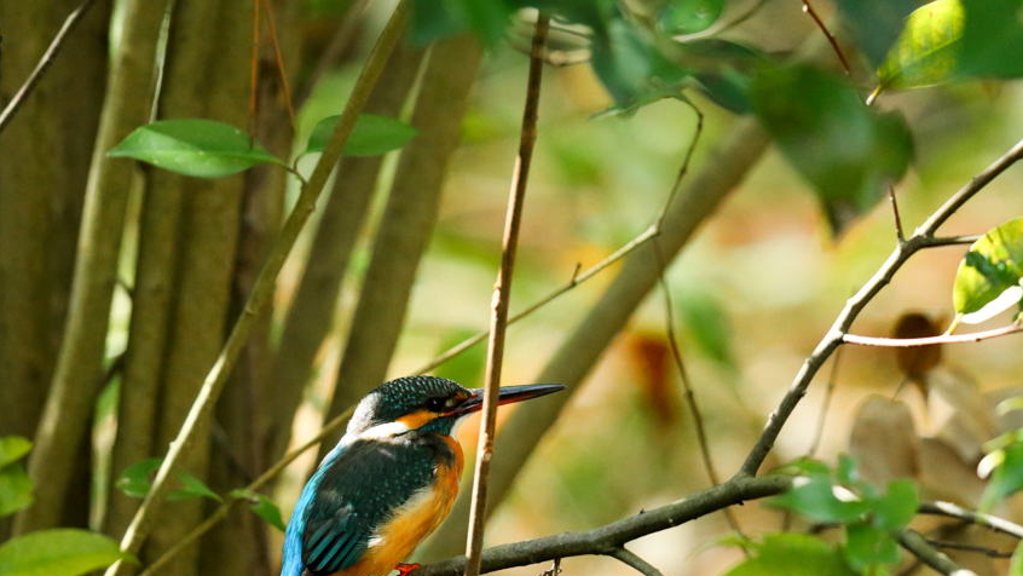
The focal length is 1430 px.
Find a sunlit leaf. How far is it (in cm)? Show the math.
Position in the image: (194, 148)
Edges: (109, 151), (275, 156)
Apparent span = sqrt((275 - 109)^2 + (156 - 151)^2) = 166 px
Actual span ≈ 6.3 cm
Depth = focal length * actual span / apparent span = 1430 * 6.3 / 166 = 54.3 cm
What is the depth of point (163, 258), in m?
0.669
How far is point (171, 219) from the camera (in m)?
0.670
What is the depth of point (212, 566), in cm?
75.2
